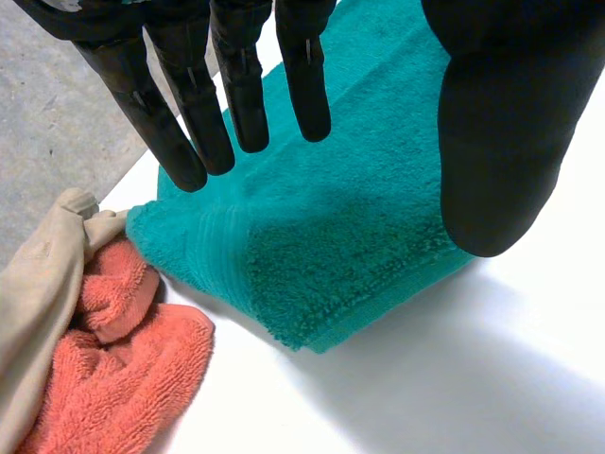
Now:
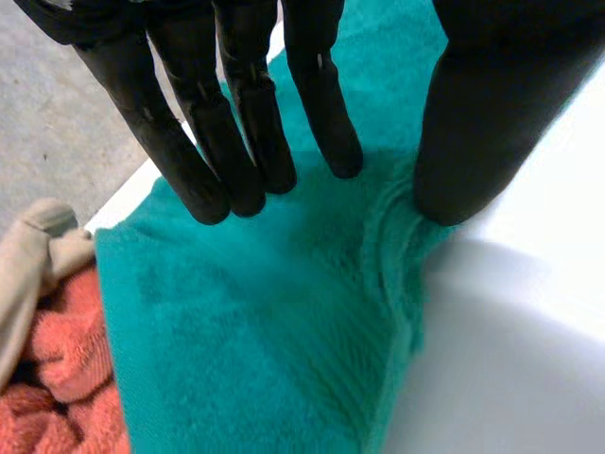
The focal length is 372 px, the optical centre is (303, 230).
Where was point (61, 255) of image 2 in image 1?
[96, 232]
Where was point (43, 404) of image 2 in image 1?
[92, 344]
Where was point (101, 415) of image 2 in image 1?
[140, 347]
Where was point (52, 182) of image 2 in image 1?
[58, 175]
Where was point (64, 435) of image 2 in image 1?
[114, 361]
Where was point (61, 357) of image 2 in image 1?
[107, 304]
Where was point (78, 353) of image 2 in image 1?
[121, 300]
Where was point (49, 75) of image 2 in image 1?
[52, 77]
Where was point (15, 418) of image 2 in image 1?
[79, 348]
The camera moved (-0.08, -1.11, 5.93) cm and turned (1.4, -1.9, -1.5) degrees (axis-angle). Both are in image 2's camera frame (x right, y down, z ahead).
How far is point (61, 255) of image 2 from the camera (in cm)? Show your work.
In image 1: (96, 232)
Lens distortion: small
With the camera's turn undone = (96, 232) rotated by (-1.4, 1.9, 1.5) degrees = (112, 236)
Disparity in x = 112 - 61 = 51 px
Pixels from centre = 112 - 303 = -191 px
Depth = (focal length * move right - pixels from centre * move ahead) / disparity = (372 * (-0.08) - (-191) * 5.93) / 51 = (-29.76 - (-1132.63)) / 51 = 1102.87 / 51 = 21.6 cm
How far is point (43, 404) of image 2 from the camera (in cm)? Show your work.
In image 1: (92, 344)
Lens distortion: small
With the camera's turn undone = (92, 344) rotated by (-1.4, 1.9, 1.5) degrees = (104, 346)
Disparity in x = 104 - 43 = 61 px
Pixels from centre = 104 - 303 = -199 px
Depth = (focal length * move right - pixels from centre * move ahead) / disparity = (372 * (-0.08) - (-199) * 5.93) / 61 = (-29.76 - (-1180.07)) / 61 = 1150.31 / 61 = 18.9 cm
